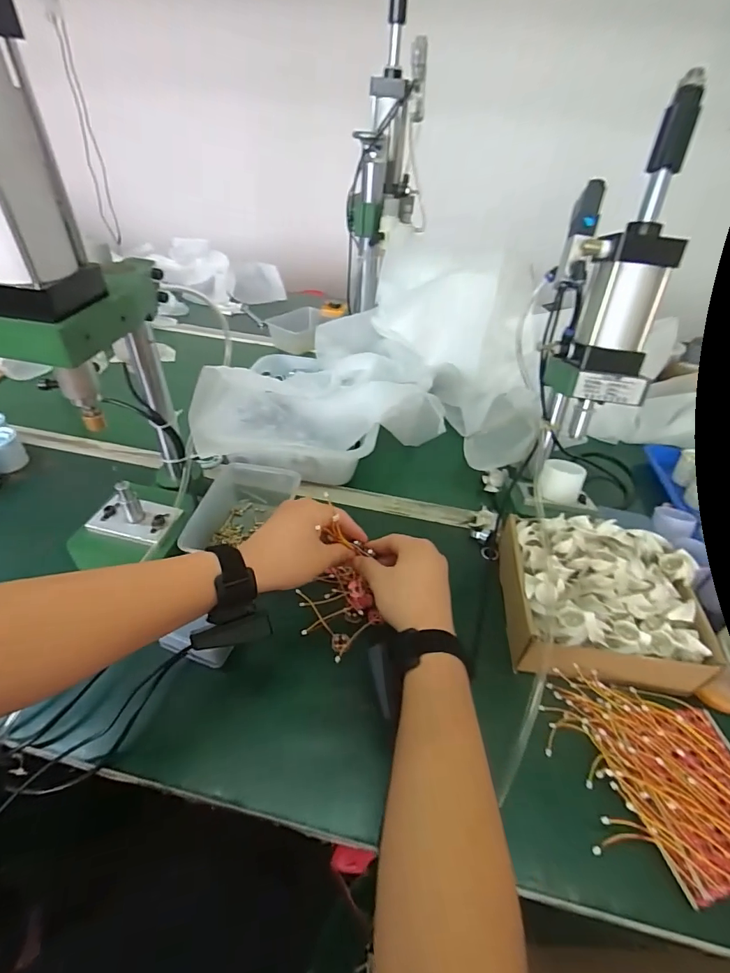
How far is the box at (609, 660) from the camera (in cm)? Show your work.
Edge pixels: (507, 518), (729, 712)
Actual size ≈ 34.2 cm
Size in the image = √((729 - 507)² + (712 - 518)²) = 295 px
Focal length ≈ 440 px
Distance from the camera = focal length × actual size / size in the image = 440 × 34.2 / 295 = 51.0 cm
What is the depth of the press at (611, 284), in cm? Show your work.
Edge pixels: (679, 81), (586, 434)
Actual size ≈ 44.5 cm
Size in the image = √((679 - 586)² + (434 - 81)²) = 365 px
Distance from the camera = focal length × actual size / size in the image = 440 × 44.5 / 365 = 53.6 cm
